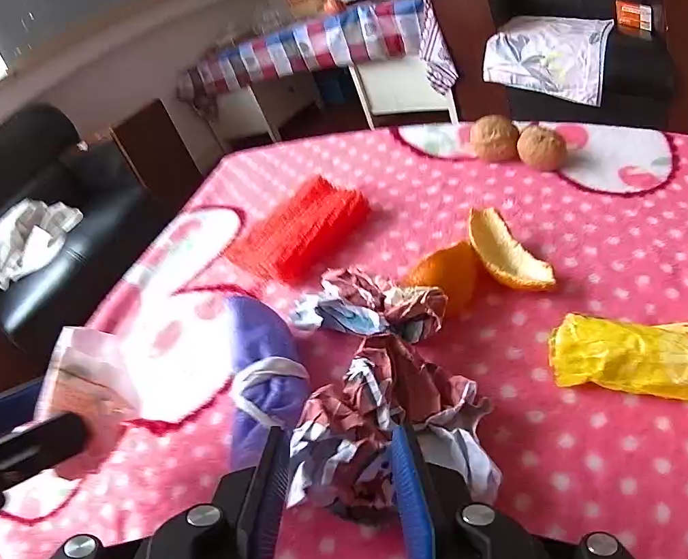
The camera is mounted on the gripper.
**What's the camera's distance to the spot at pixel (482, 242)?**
About 22.1 centimetres

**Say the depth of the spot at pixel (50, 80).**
About 126.6 centimetres

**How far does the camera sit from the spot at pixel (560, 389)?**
About 15.8 centimetres

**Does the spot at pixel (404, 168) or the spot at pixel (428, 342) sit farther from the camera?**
The spot at pixel (404, 168)

